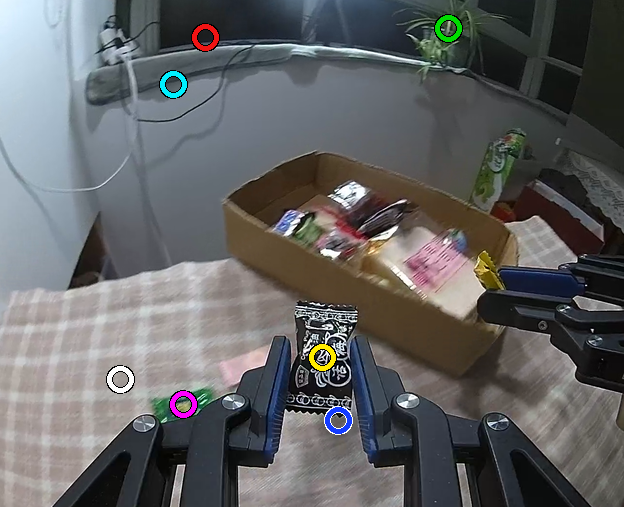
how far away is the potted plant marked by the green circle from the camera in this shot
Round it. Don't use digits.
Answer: Fifty centimetres.
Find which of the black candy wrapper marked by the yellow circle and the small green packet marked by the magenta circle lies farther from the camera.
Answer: The small green packet.
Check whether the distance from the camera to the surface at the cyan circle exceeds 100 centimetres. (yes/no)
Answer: No.
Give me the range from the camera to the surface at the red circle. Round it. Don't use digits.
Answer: Ninety-nine centimetres.
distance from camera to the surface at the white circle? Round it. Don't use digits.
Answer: Eighteen centimetres.
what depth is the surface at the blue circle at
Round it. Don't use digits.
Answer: Eighteen centimetres.
